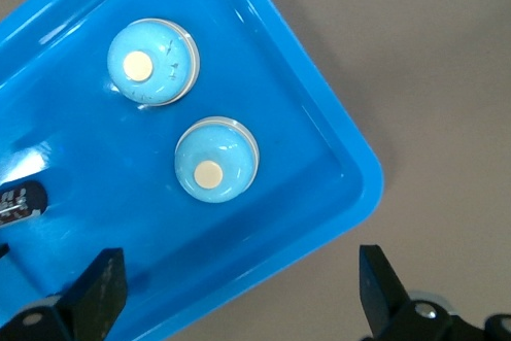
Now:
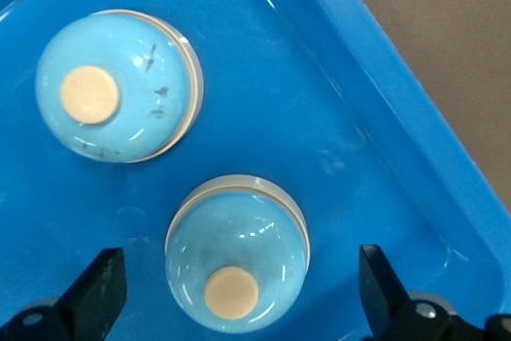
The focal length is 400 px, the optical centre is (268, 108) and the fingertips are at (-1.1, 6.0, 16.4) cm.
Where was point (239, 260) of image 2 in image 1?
[213, 158]
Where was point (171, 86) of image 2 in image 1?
[180, 62]
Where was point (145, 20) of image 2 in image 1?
[167, 25]
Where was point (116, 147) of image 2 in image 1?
[150, 95]
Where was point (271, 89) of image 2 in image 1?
[240, 68]
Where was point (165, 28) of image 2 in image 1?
[177, 29]
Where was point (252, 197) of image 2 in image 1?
[225, 127]
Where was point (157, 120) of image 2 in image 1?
[171, 81]
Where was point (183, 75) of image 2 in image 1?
[187, 57]
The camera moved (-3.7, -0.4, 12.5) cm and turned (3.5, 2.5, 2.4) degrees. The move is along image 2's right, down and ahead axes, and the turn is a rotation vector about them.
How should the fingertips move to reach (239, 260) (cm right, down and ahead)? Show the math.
Same point in image 1: (213, 158)
Lens distortion: small
With the camera's turn undone = (213, 158) rotated by (-3.5, -2.5, -2.4) degrees = (197, 186)
Parallax in y = 186 - 260 = -74 px
Pixels from centre = 186 - 108 = 78 px
Depth = (focal length * move down - pixels from centre * move ahead) / parallax = (400 * (-0.4) - 78 * 12.5) / (-74) = (-160 - 975) / (-74) = -1135 / (-74) = 15.3 cm
Right of the camera = (x - centre x) * depth / focal length = (239 - 268) * 15.3 / 400 = -1.1 cm
Down from the camera = (y - centre y) * depth / focal length = (260 - 108) * 15.3 / 400 = 5.8 cm
Offset = (right, down, depth) - fingertips = (-1.1, 5.8, 15.3) - (-1.1, 6.0, 16.4) = (0.0, -0.2, -1.1) cm
If I closed now, would that point be between the fingertips? yes
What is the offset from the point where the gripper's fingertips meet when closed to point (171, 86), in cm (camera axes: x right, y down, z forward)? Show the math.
Same point in image 1: (180, 62)
Lens distortion: small
With the camera's turn undone = (180, 62) rotated by (-3.5, -2.5, -2.4) degrees = (161, 90)
Parallax in x = 161 - 171 = -10 px
Pixels from centre = 161 - 268 = -107 px
Depth = (focal length * move right - pixels from centre * move ahead) / parallax = (400 * (-3.7) - (-107) * 12.5) / (-10) = (-1480 - (-1337.5)) / (-10) = -142.5 / (-10) = 14.2 cm
Right of the camera = (x - centre x) * depth / focal length = (171 - 268) * 14.2 / 400 = -3.4 cm
Down from the camera = (y - centre y) * depth / focal length = (86 - 108) * 14.2 / 400 = -0.8 cm
Offset = (right, down, depth) - fingertips = (-3.4, -0.8, 14.2) - (-1.1, 6.0, 16.4) = (-2.3, -6.8, -2.2) cm
If I closed now, would that point be between the fingertips? no
